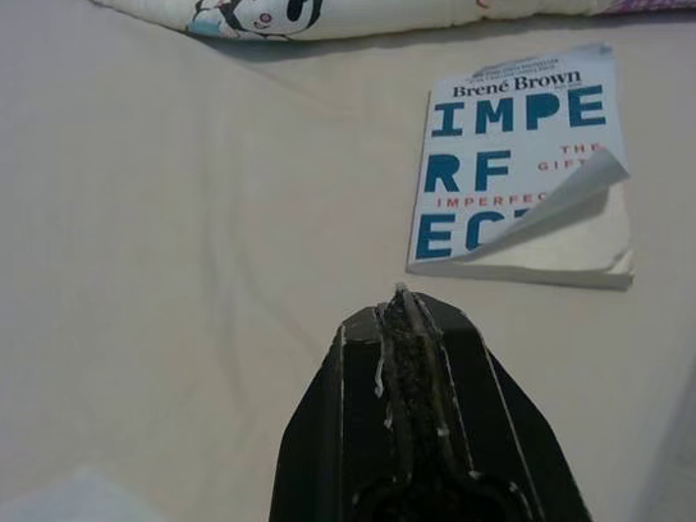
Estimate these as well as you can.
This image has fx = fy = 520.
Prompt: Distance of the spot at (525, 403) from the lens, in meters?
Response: 0.069 m

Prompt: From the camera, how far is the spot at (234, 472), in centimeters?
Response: 29.1 cm

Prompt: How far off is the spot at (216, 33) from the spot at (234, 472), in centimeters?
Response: 42.1 cm

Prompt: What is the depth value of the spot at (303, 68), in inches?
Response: 19.8 in

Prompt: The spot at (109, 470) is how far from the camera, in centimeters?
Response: 29.7 cm

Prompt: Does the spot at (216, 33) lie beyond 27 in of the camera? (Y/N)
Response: N

